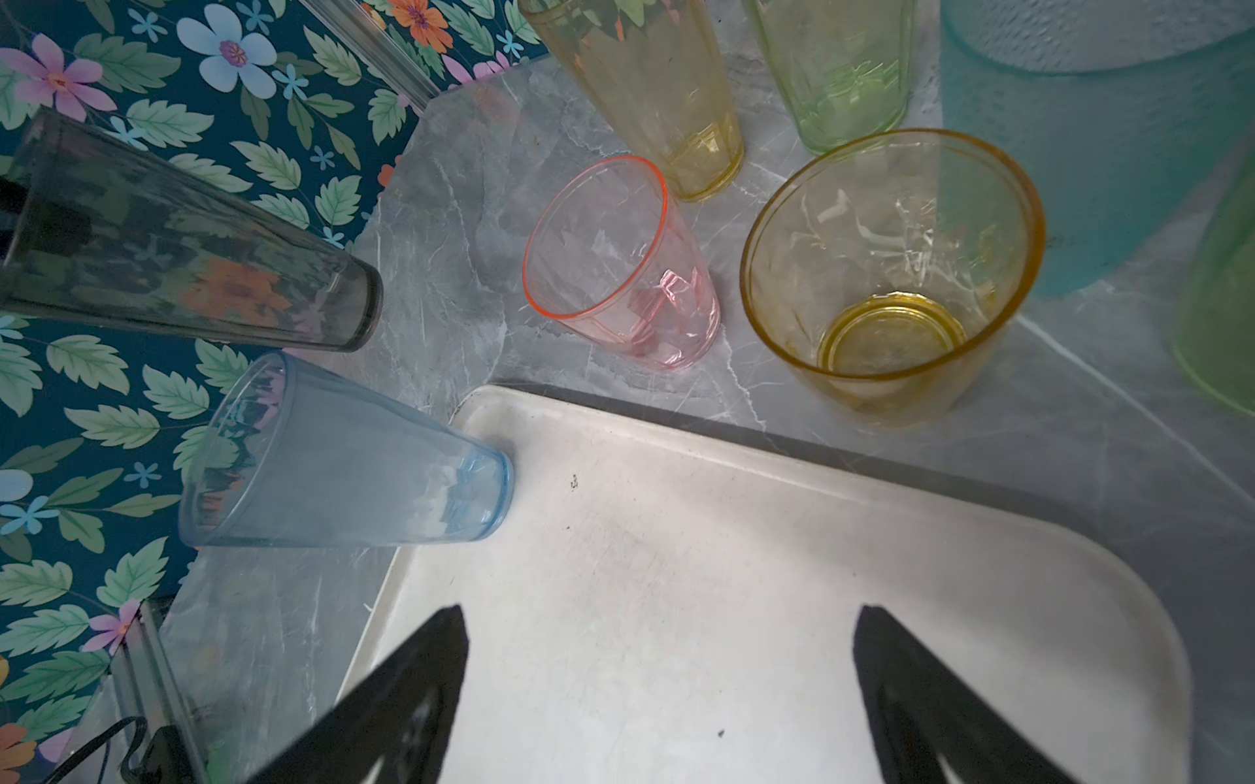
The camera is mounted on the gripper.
Looking at the tall pale blue translucent tumbler at (x=319, y=464), how wide is it? 79 mm
distance camera the tall pale blue translucent tumbler at (x=319, y=464) Estimated at 194 mm.
Please report the distance between the lens and the tray. Looks like 222 mm.
